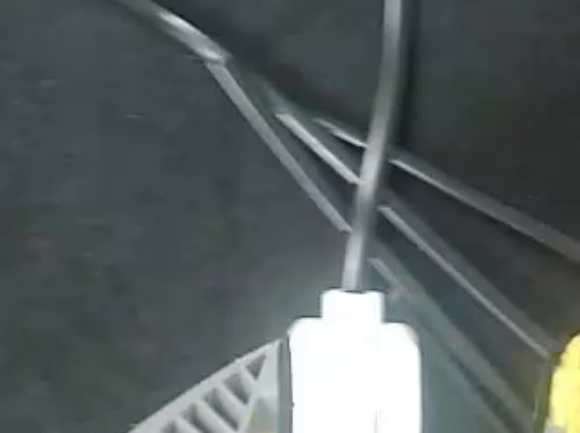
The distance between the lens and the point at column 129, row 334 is 17 cm.
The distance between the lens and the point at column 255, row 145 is 17 cm.
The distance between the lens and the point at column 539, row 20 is 16 cm.
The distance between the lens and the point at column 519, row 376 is 17 cm.
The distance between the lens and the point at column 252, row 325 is 17 cm.
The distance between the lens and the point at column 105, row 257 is 17 cm.
